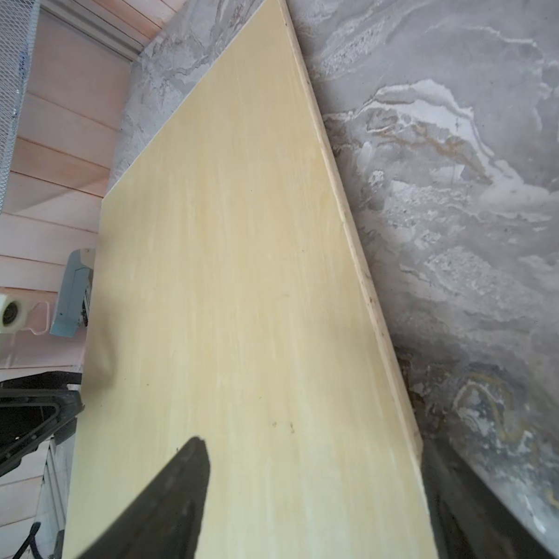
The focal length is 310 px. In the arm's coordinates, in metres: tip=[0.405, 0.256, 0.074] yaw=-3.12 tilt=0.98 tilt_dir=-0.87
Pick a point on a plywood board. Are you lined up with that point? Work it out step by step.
Plywood board: at (240, 350)
Where the gripper would land if lowered straight down: (372, 437)
Gap right in the picture ≈ -0.083 m
Gap up in the picture ≈ 0.030 m
Picture right, in the arm's axes = (cos(yaw), sin(yaw)) = (cos(-3.12), sin(-3.12)) = (-1.000, -0.022)
Picture up, in the arm's axes = (-sin(yaw), cos(yaw)) = (0.022, -1.000)
Move = gap right · picture right + gap up · picture up = -0.083 · (-1.000, -0.022) + 0.030 · (0.022, -1.000) = (0.084, -0.028) m
New position = tip + move = (0.405, 0.256) + (0.084, -0.028) = (0.489, 0.228) m
Distance to move = √(0.084² + (-0.028)²) = 0.089 m
Lined up (within 0.02 m)? 0.089 ≥ 0.02, so no
